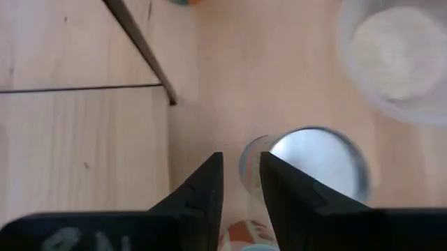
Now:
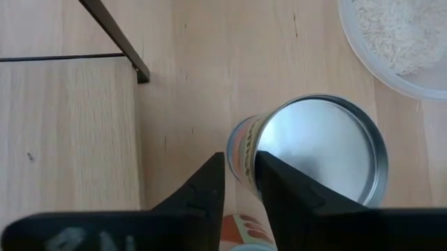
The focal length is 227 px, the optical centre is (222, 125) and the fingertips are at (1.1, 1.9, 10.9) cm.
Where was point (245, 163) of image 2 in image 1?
[256, 176]
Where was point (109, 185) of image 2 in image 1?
[145, 188]
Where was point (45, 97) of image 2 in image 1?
[98, 118]
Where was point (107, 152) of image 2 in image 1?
[145, 162]
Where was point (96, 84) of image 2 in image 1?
[138, 108]
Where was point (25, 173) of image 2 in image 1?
[82, 178]
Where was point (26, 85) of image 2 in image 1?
[85, 109]
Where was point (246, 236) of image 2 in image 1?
[257, 238]
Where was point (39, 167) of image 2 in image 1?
[93, 174]
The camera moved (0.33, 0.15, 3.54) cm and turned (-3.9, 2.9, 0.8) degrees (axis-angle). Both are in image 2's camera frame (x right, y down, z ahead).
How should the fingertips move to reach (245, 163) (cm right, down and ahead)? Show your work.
Match in image 1: (256, 176)
Lens distortion: small
With the camera's turn undone = (256, 176) rotated by (3.9, -2.9, -0.8) degrees = (245, 159)
Disparity in y = 159 - 163 = -4 px, too small to triangulate
Depth ~ 11.5 cm
Right of the camera = (x - centre x) * depth / focal length = (245 - 222) * 11.5 / 227 = 1.2 cm
Down from the camera = (y - centre y) * depth / focal length = (163 - 125) * 11.5 / 227 = 1.9 cm
Offset = (right, down, depth) - fingertips = (1.2, 1.9, 11.5) - (1.1, 1.9, 10.9) = (0.1, 0.0, 0.6) cm
If I closed now, would that point be between the fingertips? maybe
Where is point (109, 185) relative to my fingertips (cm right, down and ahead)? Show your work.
Match in image 1: (145, 188)
Lens distortion: small
With the camera's turn undone = (145, 188) rotated by (3.9, -2.9, -0.8) degrees = (134, 174)
Disparity in x = 134 - 109 = 25 px
Pixels from centre = 134 - 222 = -88 px
Depth = (focal length * move right - pixels from centre * move ahead) / disparity = (227 * 0.33 - (-88) * 3.54) / 25 = (74.91 - (-311.52)) / 25 = 386.43 / 25 = 15.5 cm
Right of the camera = (x - centre x) * depth / focal length = (109 - 222) * 15.5 / 227 = -7.7 cm
Down from the camera = (y - centre y) * depth / focal length = (185 - 125) * 15.5 / 227 = 4.1 cm
Offset = (right, down, depth) - fingertips = (-7.7, 4.1, 15.5) - (1.1, 1.9, 10.9) = (-8.8, 2.2, 4.6) cm
If I closed now, would that point be between the fingertips? no
